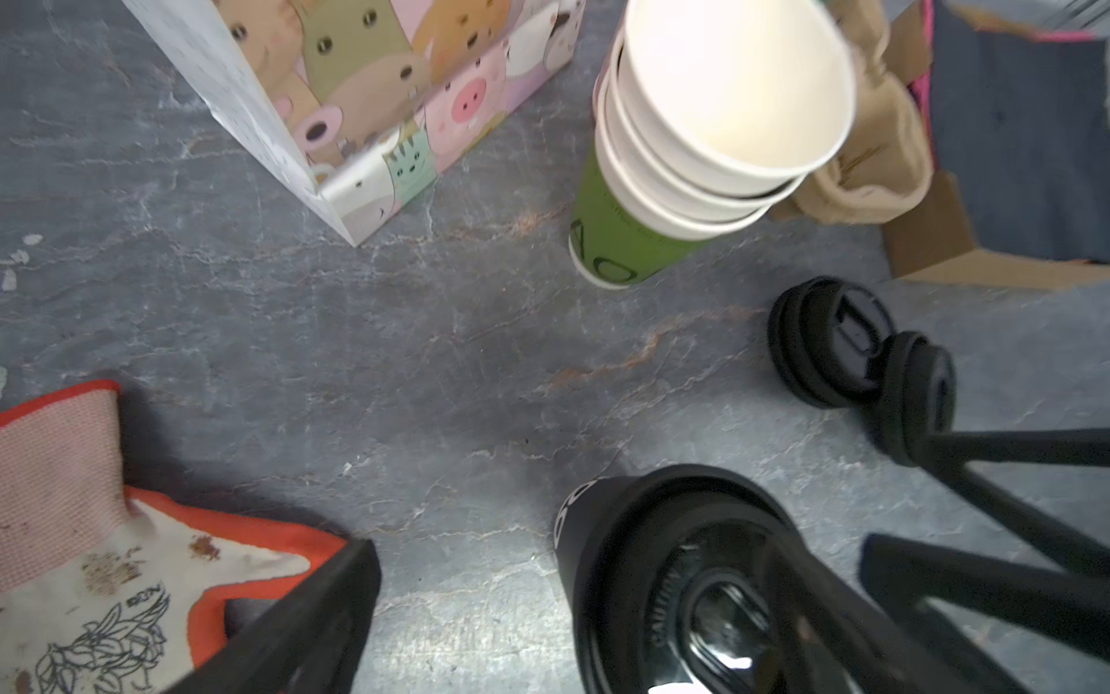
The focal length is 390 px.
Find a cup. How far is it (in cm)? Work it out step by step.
Pixel: (737, 80)
Edge pixels: (622, 98), (855, 98)
Apparent size = 855 - 622 = 233 px
True size ≈ 8.7 cm
Distance from the camera = focal length * true size / apparent size = 390 * 8.7 / 233 = 14.6 cm
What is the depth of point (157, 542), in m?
0.167
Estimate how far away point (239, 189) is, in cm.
22.5
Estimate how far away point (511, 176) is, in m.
0.266
